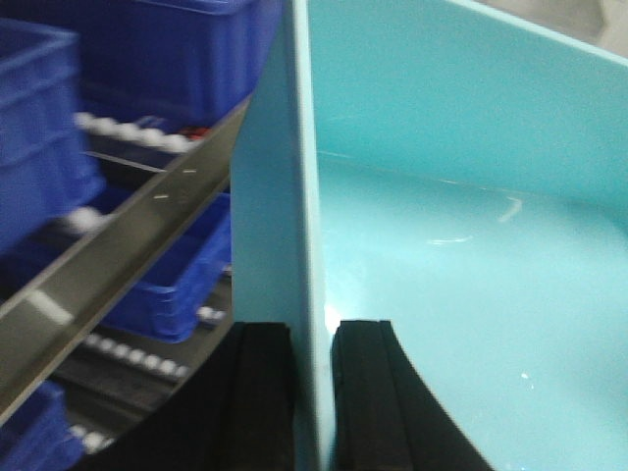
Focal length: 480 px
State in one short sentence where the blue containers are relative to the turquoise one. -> The blue containers are to the left of the turquoise one.
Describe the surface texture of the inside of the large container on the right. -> smooth, with a few pale streaks
Range to point (279, 102)? (in centimeters) Format: JSON -> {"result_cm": 14.3}
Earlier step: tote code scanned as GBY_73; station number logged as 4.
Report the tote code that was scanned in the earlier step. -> GBY_73
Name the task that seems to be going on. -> bin picking or sorting
